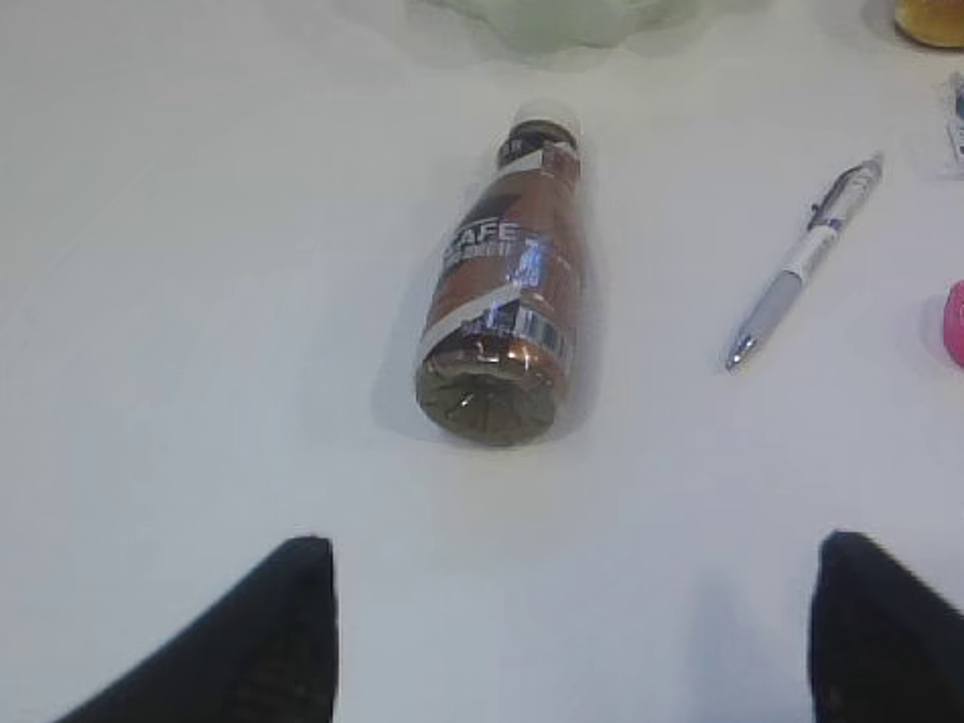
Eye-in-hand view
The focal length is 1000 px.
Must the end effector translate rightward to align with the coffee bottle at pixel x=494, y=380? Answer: nope
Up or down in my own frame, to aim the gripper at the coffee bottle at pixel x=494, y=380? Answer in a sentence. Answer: It's down.
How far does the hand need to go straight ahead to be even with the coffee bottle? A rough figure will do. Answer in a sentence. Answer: It's 23 centimetres.
